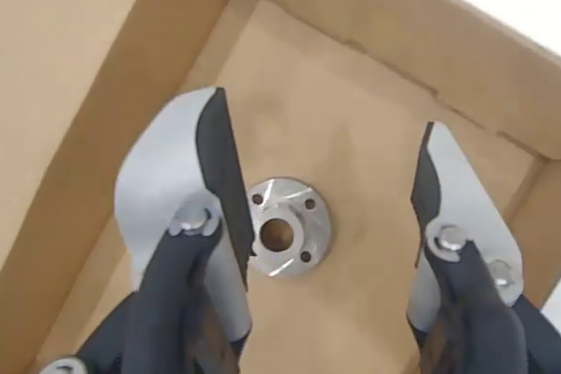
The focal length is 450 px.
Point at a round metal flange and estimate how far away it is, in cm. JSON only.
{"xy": [290, 216], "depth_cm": 24.7}
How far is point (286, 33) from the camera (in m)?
0.25
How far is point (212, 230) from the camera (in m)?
0.09
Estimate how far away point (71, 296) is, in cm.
26.3
